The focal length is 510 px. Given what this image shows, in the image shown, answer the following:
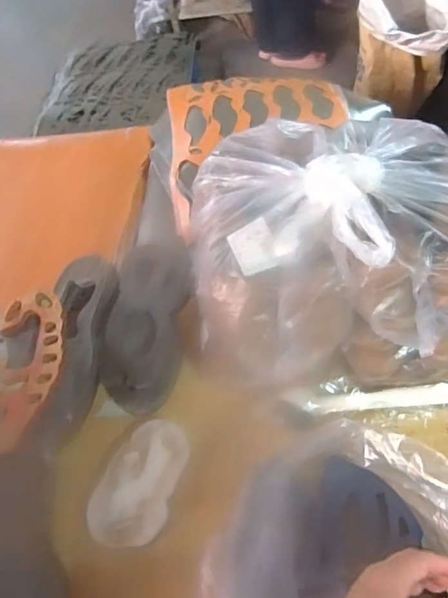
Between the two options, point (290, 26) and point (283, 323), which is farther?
point (290, 26)

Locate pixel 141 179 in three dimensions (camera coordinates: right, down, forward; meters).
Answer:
(-0.262, -0.413, 1.773)

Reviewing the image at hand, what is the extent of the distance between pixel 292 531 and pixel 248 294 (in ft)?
0.859

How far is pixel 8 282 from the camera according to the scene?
1.531 meters

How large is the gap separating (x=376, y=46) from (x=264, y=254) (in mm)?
1828

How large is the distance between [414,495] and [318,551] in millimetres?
137

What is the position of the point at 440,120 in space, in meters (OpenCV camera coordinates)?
(1.016, -0.840, 2.183)

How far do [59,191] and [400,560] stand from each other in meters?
1.650

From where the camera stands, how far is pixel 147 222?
1.614m

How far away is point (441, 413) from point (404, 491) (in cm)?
14.7

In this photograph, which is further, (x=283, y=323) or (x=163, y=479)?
(x=163, y=479)

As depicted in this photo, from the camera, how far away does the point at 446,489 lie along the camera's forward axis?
50.6cm

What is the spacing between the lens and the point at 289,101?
161.5 centimetres

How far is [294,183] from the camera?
0.636 meters

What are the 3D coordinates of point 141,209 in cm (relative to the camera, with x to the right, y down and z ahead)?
(-24.6, -29.2, 167.4)

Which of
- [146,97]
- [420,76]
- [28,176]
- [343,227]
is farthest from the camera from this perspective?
[146,97]

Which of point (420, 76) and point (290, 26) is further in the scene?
point (290, 26)

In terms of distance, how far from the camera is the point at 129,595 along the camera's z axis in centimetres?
66.5

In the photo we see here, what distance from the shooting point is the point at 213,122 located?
64.50 inches

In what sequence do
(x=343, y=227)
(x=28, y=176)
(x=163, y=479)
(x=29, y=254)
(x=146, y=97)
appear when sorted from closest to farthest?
1. (x=343, y=227)
2. (x=163, y=479)
3. (x=29, y=254)
4. (x=28, y=176)
5. (x=146, y=97)

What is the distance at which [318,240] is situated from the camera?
22.60 inches

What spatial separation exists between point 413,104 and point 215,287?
2.014 metres

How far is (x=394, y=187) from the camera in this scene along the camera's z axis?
607mm
